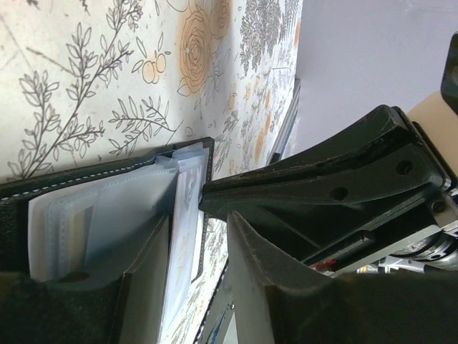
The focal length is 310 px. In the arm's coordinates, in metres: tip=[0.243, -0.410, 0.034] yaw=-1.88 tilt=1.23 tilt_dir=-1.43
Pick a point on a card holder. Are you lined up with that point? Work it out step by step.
Card holder: at (2, 202)
Where the gripper would land if lowered straight down: (154, 204)
Gap right in the picture ≈ -0.073 m
Gap up in the picture ≈ 0.043 m
Picture right, in the arm's axes = (cos(yaw), sin(yaw)) = (cos(-1.88), sin(-1.88)) = (-0.304, -0.953)
Picture up, in the arm's axes = (-sin(yaw), cos(yaw)) = (0.953, -0.304)
Move = gap right · picture right + gap up · picture up = -0.073 · (-0.304, -0.953) + 0.043 · (0.953, -0.304) = (0.063, 0.056) m
Goal = tip + move = (0.243, -0.410) + (0.063, 0.056) = (0.306, -0.354) m
Length of the move = √(0.063² + 0.056²) = 0.084 m
Lined up (within 0.02 m)? 0.084 ≥ 0.02, so no
